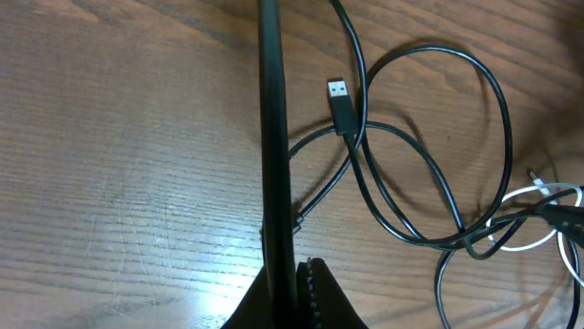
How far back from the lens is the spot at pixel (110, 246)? 8.3 in.
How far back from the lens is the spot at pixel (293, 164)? 8.8 in.
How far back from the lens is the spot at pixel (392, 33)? 8.7 in.
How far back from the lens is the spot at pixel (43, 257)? 8.0 in.
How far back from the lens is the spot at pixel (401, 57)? 8.9 in.
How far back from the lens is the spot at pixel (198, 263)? 8.8 in.
